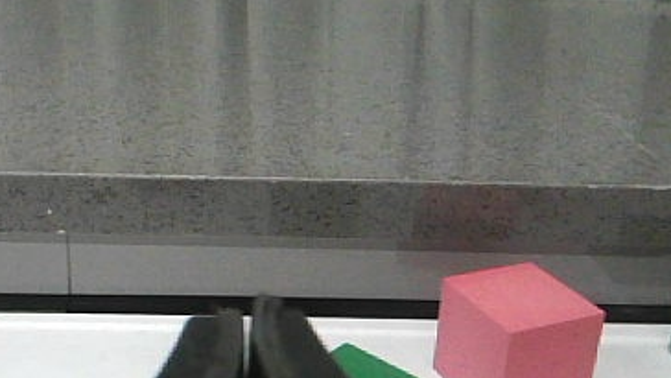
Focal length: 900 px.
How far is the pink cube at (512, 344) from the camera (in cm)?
47.0
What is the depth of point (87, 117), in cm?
64.8
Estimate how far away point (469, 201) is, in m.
0.549
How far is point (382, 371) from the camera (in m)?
0.444
